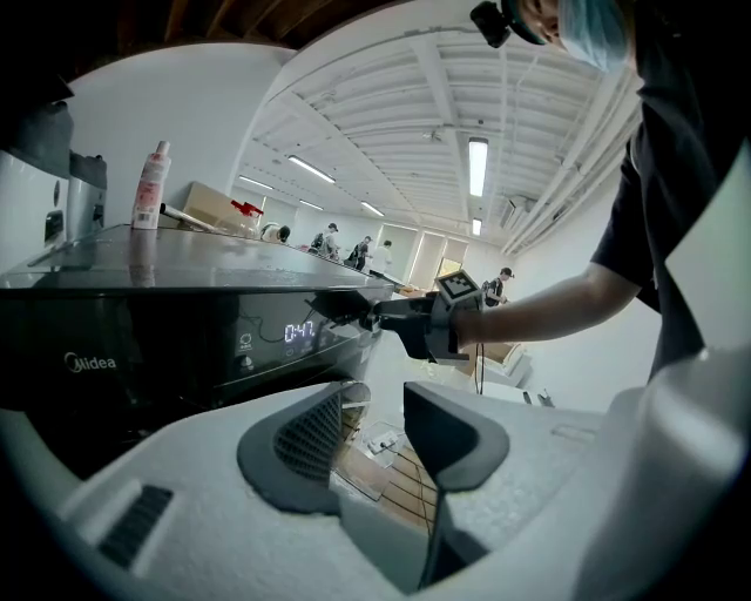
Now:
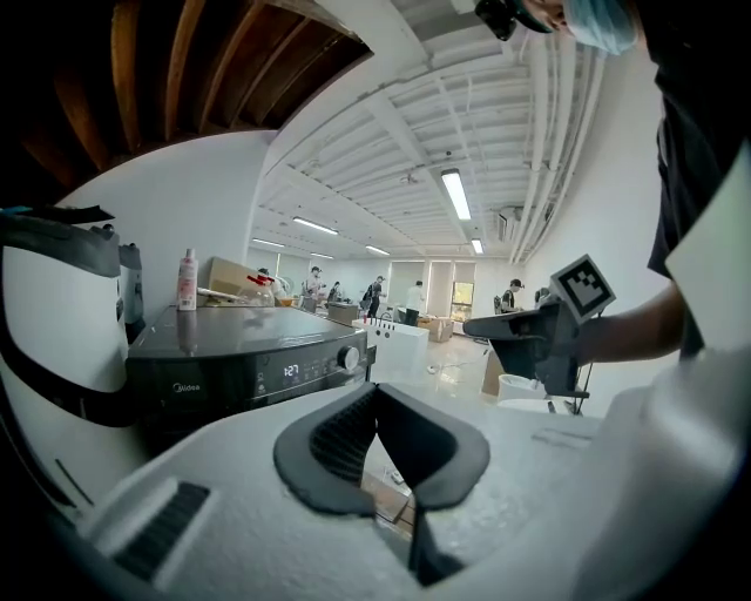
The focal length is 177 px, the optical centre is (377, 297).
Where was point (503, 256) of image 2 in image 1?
[498, 244]
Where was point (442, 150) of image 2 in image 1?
[476, 117]
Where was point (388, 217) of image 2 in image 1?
[393, 175]
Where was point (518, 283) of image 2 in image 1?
[508, 272]
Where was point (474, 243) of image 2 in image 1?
[474, 223]
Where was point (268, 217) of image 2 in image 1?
[260, 153]
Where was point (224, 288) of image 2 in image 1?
[201, 217]
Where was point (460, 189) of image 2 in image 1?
[483, 163]
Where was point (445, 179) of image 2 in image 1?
[471, 146]
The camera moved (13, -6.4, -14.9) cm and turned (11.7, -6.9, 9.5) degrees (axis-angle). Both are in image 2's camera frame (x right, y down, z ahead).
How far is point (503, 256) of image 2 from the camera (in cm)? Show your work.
Match in image 1: (498, 244)
Lens distortion: too large to triangulate
Estimated depth ≈ 391.2 cm
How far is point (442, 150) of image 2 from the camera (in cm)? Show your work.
Match in image 1: (476, 117)
Lens distortion: too large to triangulate
Estimated depth ≈ 158.8 cm
